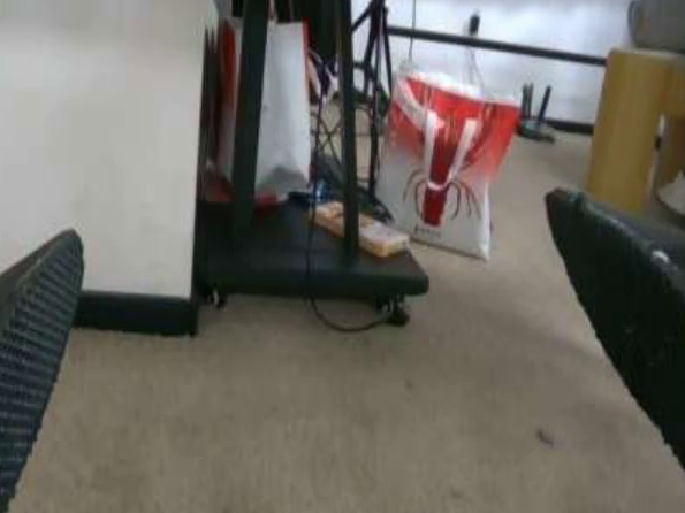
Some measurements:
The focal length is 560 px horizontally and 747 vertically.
- Can you tell how far the bag located at (449, 131) is from the camera in feet? No need to be exact.
- 4 feet
